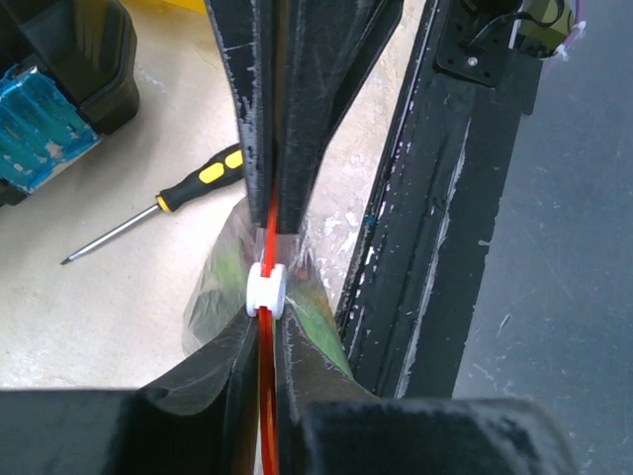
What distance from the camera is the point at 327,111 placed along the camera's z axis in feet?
0.33

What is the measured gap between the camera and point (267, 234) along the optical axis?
0.393 ft

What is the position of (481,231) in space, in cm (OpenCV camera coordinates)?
(15.7, -0.6, 41.8)

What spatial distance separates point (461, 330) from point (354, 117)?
0.742 ft

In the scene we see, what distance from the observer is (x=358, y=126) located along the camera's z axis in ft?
1.39

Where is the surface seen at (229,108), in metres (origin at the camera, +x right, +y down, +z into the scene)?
(-0.083, -0.123, 0.403)

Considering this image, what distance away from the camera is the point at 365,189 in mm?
414

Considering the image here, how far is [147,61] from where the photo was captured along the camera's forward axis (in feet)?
1.30

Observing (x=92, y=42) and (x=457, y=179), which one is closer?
(x=92, y=42)

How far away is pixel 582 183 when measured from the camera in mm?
444

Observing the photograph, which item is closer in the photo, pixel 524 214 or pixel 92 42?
pixel 92 42

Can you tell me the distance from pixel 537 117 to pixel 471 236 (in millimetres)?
148

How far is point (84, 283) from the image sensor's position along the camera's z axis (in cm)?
35.6

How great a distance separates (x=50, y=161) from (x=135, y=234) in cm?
9.9

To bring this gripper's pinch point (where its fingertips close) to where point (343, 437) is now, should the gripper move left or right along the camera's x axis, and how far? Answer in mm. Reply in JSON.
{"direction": "right", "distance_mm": 18}

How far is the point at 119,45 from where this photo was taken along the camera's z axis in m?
0.28

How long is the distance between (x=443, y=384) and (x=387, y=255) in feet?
0.41

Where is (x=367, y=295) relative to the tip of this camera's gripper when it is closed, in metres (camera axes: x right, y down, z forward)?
(0.062, 0.028, 0.247)

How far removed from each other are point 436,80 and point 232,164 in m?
0.23

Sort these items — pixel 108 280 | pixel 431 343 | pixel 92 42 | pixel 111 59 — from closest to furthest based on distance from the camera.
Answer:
pixel 92 42 → pixel 111 59 → pixel 108 280 → pixel 431 343

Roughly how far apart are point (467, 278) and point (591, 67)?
0.27 metres

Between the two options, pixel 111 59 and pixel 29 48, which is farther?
pixel 111 59

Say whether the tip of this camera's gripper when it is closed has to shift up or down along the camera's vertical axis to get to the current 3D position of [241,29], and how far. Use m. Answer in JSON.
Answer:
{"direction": "up", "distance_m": 0.068}

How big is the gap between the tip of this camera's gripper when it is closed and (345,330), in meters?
0.25

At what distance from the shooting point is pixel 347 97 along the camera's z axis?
0.402 feet

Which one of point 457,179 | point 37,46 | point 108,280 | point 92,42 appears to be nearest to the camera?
point 37,46

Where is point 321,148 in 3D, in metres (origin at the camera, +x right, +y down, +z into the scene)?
(0.001, -0.022, 0.109)
